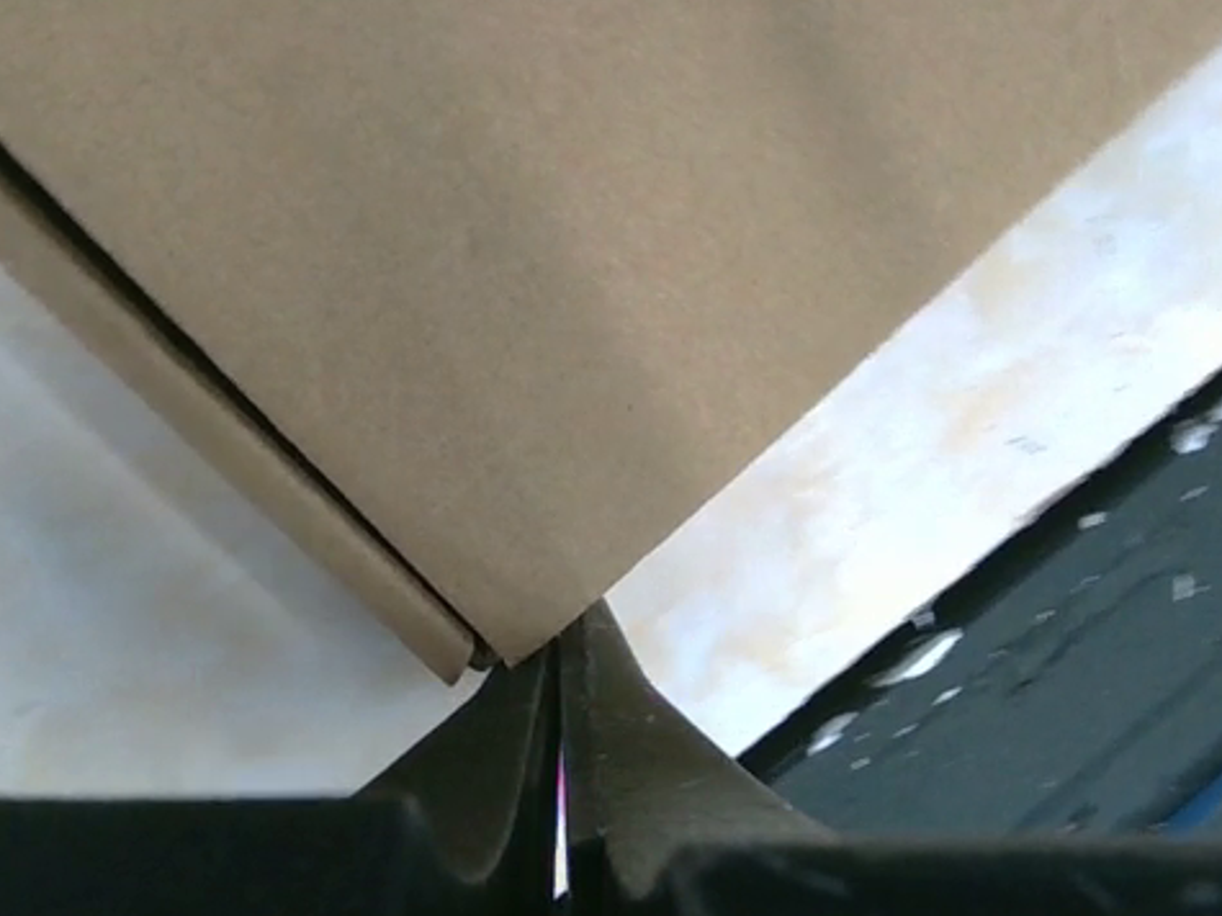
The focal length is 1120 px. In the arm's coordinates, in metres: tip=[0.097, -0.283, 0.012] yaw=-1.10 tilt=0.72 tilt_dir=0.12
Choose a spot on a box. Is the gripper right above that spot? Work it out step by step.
Box: pixel (479, 155)
Going straight down, the gripper lands at: (556, 612)
Offset right in the picture ≈ -0.013 m
Offset up in the picture ≈ 0.059 m
Picture right, in the arm's axes = (cos(yaw), sin(yaw)) = (cos(-1.10), sin(-1.10)) = (0.454, -0.891)
Picture up, in the arm's axes = (-sin(yaw), cos(yaw)) = (0.891, 0.454)
Move = offset right × picture right + offset up × picture up = -0.013 × (0.454, -0.891) + 0.059 × (0.891, 0.454) = (0.047, 0.038) m
New position = tip + move = (0.097, -0.283) + (0.047, 0.038) = (0.144, -0.245) m
Length of the move = √(0.047² + 0.038²) = 0.060 m
Lined up (within 0.02 m)? 0.060 ≥ 0.02, so no
